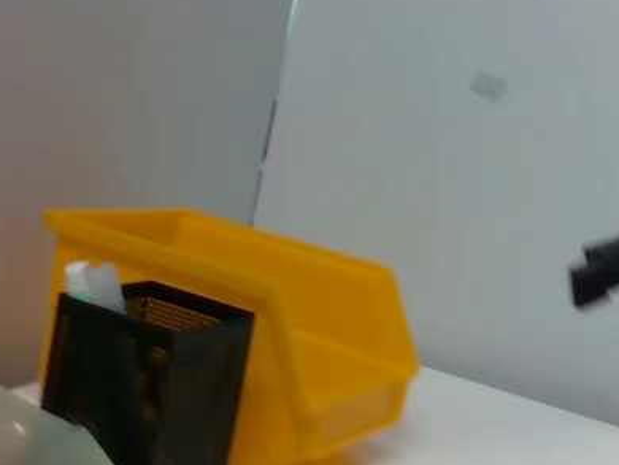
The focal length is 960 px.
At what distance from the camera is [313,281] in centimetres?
65.9

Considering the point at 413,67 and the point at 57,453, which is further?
the point at 413,67

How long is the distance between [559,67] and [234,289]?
433mm

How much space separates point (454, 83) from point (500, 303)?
204 millimetres

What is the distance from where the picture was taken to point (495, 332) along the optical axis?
879 millimetres

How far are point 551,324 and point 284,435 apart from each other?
40.4cm

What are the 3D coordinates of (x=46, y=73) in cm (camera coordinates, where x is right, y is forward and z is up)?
(-17.3, 63.7, 10.5)

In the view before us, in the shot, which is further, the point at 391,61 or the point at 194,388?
the point at 391,61

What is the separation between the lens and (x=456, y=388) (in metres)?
0.823

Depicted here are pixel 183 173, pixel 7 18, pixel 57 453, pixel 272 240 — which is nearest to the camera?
pixel 57 453

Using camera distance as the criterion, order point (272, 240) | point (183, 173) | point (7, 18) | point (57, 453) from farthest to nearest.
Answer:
1. point (183, 173)
2. point (272, 240)
3. point (7, 18)
4. point (57, 453)

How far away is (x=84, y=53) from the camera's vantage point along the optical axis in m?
0.663

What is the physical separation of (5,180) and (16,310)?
97mm

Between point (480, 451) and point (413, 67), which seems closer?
point (480, 451)

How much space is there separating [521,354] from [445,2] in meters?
0.324

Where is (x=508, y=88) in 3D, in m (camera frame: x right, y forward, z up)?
(0.176, 0.851, 0.128)

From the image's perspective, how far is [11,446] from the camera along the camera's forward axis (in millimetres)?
448

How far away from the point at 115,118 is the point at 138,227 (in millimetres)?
93

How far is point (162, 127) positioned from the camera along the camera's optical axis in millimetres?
765

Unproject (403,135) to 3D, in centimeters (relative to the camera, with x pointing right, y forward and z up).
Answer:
(8.7, 88.4, 8.9)

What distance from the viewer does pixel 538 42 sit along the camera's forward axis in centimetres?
83.9

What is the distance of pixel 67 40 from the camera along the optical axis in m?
0.646

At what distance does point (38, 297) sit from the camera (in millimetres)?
687
